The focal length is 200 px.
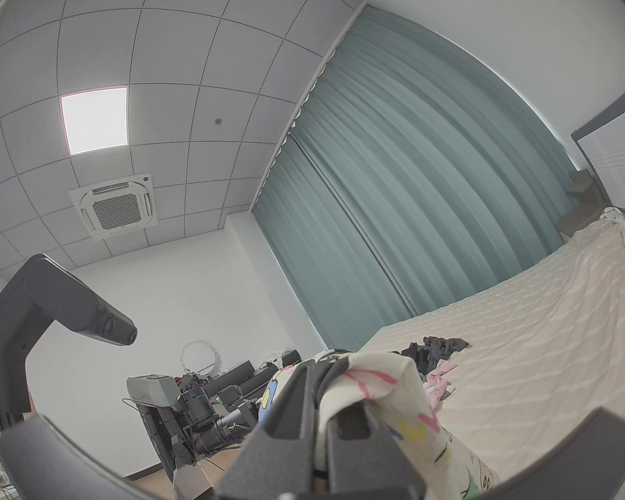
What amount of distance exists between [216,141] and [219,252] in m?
1.834

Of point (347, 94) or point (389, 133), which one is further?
point (347, 94)

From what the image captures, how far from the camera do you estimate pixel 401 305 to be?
5.902 feet

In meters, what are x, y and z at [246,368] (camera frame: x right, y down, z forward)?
(-0.815, 1.459, 2.205)

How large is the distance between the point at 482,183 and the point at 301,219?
1.976 m

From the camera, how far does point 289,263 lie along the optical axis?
9.851 feet

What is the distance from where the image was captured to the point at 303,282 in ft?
9.364

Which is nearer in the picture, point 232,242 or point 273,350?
point 273,350

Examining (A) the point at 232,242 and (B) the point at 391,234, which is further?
(A) the point at 232,242

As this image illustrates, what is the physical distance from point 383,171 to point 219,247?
9.160 feet

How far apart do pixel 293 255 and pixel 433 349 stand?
230.2 centimetres

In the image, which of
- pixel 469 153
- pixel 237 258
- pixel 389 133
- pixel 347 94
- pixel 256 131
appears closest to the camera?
pixel 469 153

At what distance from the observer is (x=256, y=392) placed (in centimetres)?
206.8

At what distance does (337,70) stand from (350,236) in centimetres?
174.4

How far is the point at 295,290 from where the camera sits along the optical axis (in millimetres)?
3051

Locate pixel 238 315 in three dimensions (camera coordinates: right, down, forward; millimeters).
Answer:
(-1100, 969, 2819)

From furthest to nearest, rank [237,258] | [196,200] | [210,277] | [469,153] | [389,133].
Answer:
[237,258] → [210,277] → [196,200] → [389,133] → [469,153]

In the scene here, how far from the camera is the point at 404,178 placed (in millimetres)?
1521

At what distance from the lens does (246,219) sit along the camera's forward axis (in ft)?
11.064

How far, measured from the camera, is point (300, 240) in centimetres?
269.1

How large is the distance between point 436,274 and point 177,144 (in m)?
2.723

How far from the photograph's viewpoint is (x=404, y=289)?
1.752m

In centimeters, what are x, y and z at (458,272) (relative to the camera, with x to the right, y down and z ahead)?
(114.7, 16.8, 137.1)
